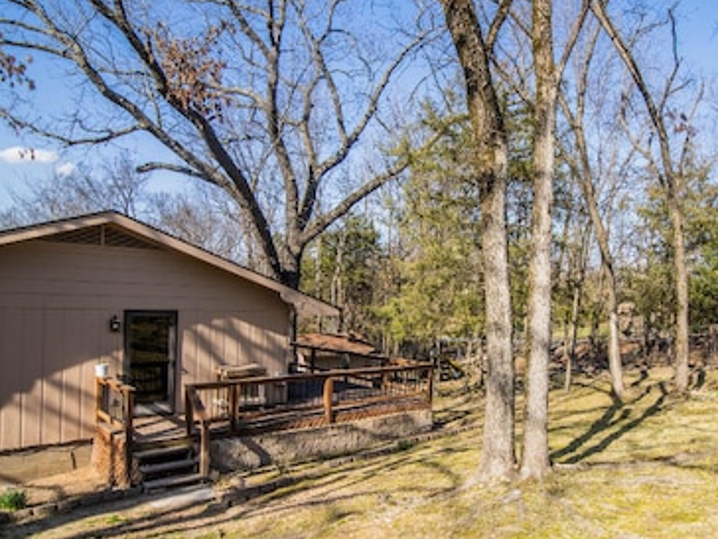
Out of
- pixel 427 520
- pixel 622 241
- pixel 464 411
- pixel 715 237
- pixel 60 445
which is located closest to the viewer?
pixel 427 520

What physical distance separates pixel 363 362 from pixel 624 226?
1196 cm

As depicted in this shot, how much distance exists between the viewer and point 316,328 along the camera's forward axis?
30.5 meters

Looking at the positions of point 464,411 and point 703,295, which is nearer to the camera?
point 464,411

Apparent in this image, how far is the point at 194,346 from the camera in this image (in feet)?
37.9

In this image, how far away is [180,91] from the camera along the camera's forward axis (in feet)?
46.7

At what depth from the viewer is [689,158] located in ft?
60.3

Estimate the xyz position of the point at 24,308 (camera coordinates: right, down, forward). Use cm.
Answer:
(-518, 67, 1015)

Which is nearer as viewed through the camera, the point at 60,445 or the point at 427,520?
the point at 427,520

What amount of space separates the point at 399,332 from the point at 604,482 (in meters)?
10.2

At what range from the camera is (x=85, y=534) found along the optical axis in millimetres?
7446

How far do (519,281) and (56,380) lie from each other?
10291 mm

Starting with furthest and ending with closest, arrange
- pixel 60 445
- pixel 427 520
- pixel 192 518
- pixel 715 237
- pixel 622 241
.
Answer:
pixel 622 241 → pixel 715 237 → pixel 60 445 → pixel 192 518 → pixel 427 520

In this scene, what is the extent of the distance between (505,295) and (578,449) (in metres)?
3.44

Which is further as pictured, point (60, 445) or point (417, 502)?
point (60, 445)

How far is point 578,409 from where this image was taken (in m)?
12.5

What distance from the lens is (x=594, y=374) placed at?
19.8 meters

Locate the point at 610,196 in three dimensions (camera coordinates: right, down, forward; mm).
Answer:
(7741, -2227, 17585)

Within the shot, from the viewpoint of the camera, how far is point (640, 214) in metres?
19.7

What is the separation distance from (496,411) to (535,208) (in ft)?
7.78

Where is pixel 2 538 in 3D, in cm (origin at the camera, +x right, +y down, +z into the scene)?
(-431, 333, 772)

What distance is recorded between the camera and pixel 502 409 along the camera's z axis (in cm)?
654

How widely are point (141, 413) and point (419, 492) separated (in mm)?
6036
